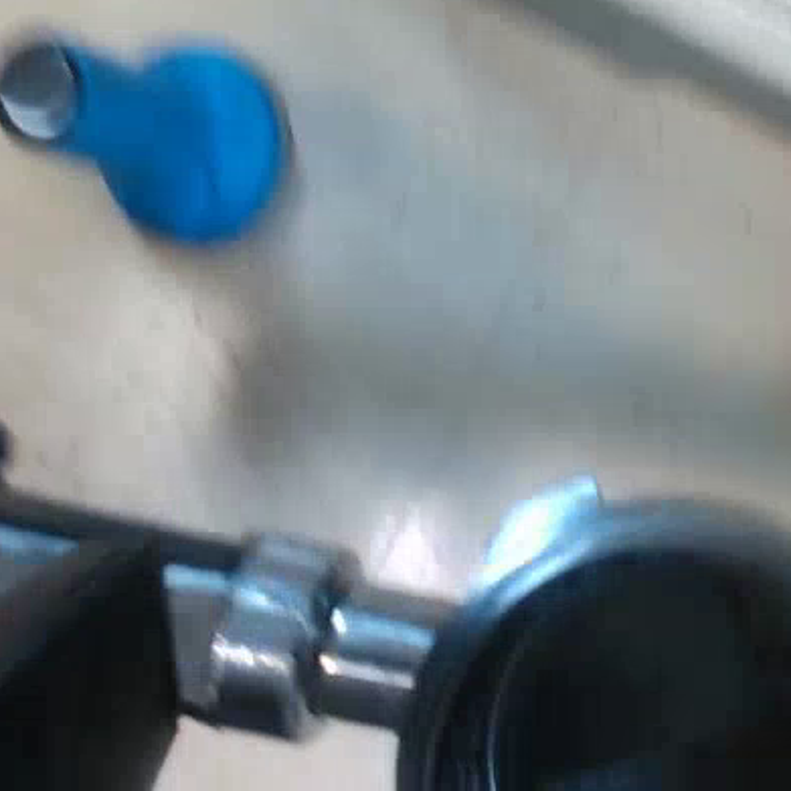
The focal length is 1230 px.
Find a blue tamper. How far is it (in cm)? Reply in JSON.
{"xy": [170, 134], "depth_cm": 29.8}
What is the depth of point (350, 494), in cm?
32.3
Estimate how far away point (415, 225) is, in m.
0.320
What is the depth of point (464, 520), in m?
0.316
